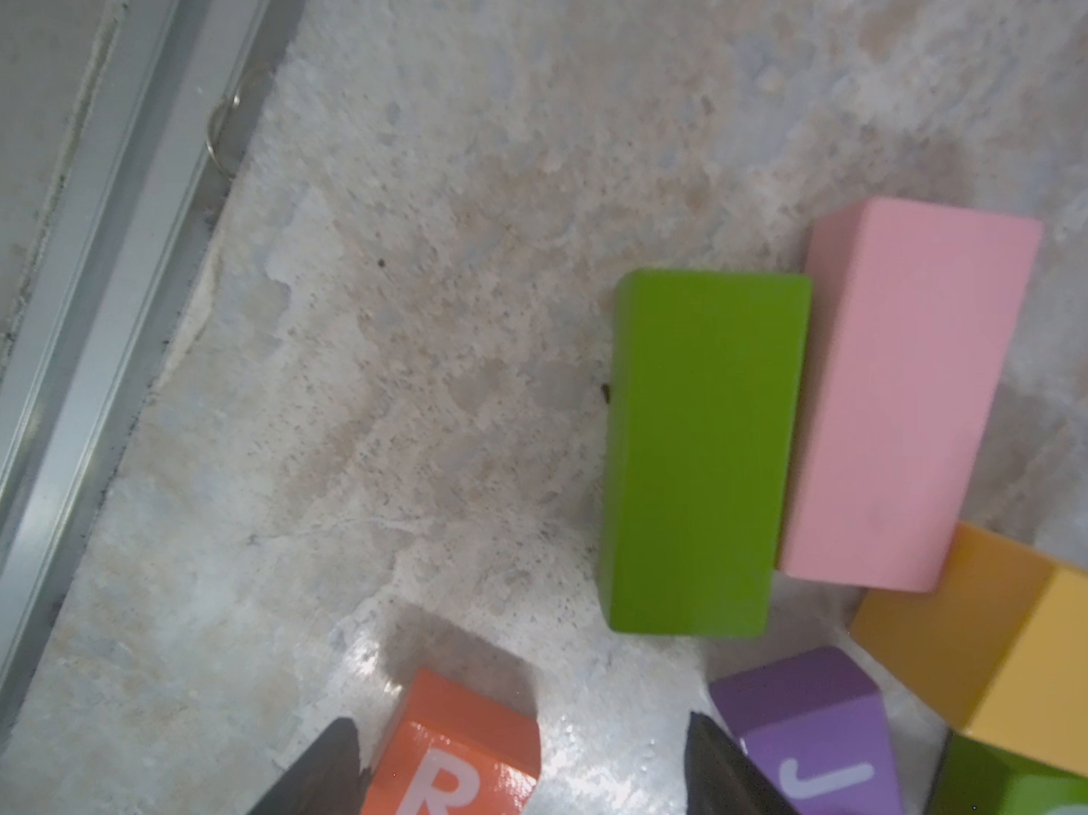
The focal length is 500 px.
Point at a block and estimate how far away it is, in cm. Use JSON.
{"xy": [920, 270], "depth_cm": 8.1}
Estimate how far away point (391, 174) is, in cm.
9.4
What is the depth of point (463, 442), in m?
0.102
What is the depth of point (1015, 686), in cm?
7.8
